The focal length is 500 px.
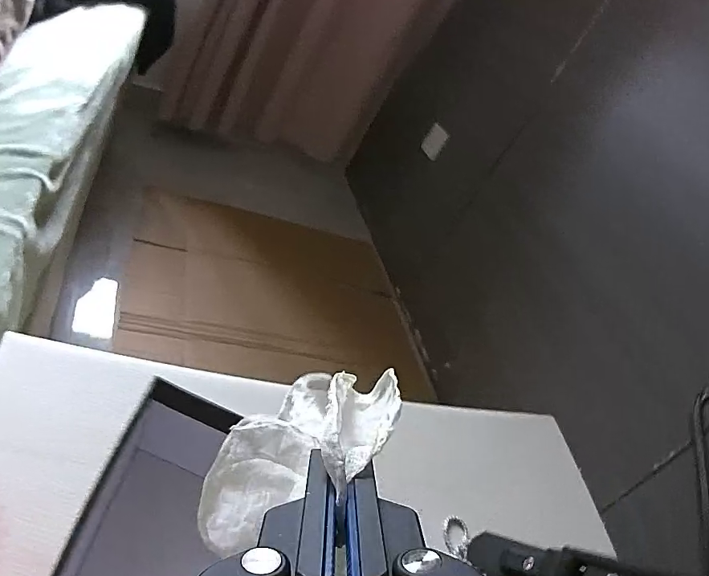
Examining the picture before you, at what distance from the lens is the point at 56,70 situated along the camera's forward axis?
1.685ft

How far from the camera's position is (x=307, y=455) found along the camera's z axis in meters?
0.117

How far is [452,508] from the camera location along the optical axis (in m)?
0.294

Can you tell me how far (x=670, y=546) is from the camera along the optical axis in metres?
0.538

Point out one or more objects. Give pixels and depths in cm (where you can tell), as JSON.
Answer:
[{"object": "box", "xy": [140, 500], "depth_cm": 18.4}, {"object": "dark wall", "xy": [694, 179], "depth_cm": 65.1}, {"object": "clear bag", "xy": [301, 452]}]

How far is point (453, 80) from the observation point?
51.38 inches

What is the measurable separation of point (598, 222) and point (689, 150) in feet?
0.725

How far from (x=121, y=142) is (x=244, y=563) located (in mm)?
1466

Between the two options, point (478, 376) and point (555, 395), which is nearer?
point (555, 395)

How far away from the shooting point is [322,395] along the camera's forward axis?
5.24 inches

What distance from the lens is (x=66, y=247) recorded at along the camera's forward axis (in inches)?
25.67

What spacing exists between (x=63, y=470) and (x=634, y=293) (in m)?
0.802

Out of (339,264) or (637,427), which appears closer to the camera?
(637,427)

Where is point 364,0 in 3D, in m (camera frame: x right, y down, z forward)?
(0.036, -0.873, 1.315)

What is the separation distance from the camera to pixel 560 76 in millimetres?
953

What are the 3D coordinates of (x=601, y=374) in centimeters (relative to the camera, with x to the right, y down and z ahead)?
(41.4, 13.6, 74.1)

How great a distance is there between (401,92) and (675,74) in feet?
3.202

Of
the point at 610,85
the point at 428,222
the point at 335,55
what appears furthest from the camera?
the point at 335,55
